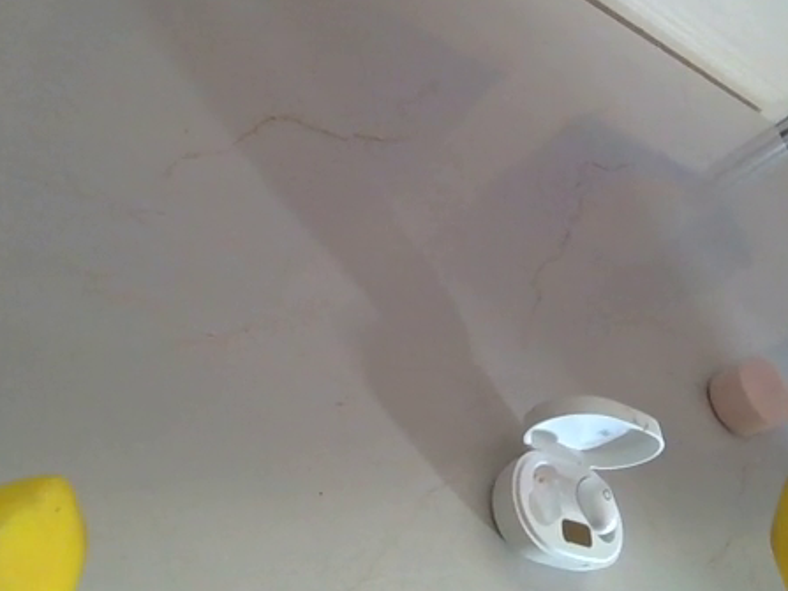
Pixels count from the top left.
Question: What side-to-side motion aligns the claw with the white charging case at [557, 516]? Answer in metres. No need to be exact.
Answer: right: 0.05 metres

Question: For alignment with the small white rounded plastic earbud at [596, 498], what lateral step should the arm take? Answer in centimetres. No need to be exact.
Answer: right: 7 centimetres

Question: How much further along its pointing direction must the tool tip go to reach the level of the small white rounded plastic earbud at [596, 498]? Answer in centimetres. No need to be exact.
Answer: 13 centimetres

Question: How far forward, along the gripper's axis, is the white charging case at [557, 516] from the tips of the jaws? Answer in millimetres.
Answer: 120 millimetres

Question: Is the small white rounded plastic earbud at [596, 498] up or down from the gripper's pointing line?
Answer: down

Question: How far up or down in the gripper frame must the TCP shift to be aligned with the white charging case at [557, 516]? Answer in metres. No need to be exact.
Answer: down: 0.13 metres

